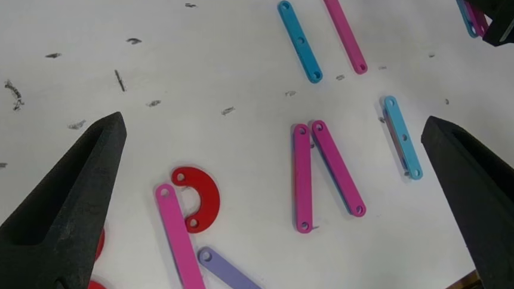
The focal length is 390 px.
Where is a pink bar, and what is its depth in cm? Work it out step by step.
Pixel: (302, 142)
Edges: (301, 124), (304, 233)
Apparent size = sqrt((304 - 301)**2 + (233 - 124)**2) = 109 px
Actual size ~ 13.0 cm
Distance from the camera = focal length * actual size / apparent size = 390 * 13.0 / 109 = 46.5 cm
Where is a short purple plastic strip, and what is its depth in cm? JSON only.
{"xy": [214, 263], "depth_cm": 40.1}
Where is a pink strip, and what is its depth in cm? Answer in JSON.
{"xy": [182, 251], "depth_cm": 38.7}
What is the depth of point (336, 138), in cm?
49.8
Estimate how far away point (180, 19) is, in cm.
46.1
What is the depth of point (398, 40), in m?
0.577
